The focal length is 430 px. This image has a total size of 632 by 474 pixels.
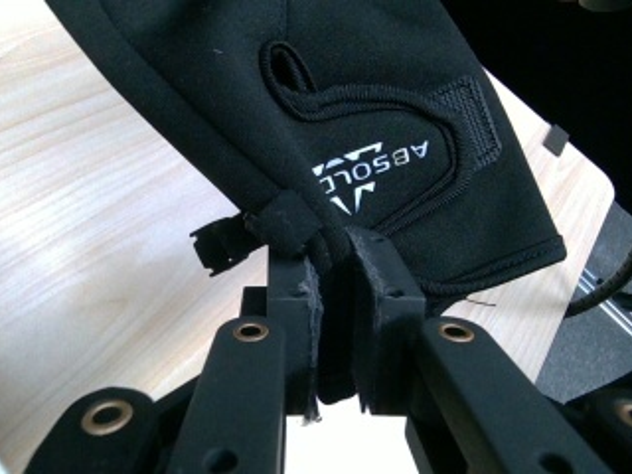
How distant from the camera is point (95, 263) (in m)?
0.240

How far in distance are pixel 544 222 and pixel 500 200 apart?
0.012m

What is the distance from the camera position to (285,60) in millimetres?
93

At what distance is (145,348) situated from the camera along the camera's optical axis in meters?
0.230

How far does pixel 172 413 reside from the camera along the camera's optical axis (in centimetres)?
6.3

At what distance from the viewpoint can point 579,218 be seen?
426 mm

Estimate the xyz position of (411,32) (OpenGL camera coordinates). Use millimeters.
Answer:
(22, 48, -101)

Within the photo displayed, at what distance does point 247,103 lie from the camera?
85mm

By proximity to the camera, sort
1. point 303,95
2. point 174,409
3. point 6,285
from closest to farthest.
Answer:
point 174,409
point 303,95
point 6,285

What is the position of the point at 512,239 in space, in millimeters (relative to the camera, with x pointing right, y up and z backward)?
(48, -1, -108)

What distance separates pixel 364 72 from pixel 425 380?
0.068 m

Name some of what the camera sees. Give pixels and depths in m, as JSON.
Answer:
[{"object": "table", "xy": [18, 228], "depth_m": 0.233}, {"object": "glove", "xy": [364, 109], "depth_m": 0.097}]

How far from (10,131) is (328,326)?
10.58 inches

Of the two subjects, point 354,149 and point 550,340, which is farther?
point 550,340

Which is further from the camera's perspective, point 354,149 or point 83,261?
point 83,261

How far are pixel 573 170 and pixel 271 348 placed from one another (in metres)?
0.488

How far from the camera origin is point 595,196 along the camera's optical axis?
453 mm

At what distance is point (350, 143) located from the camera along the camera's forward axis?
9.5 cm
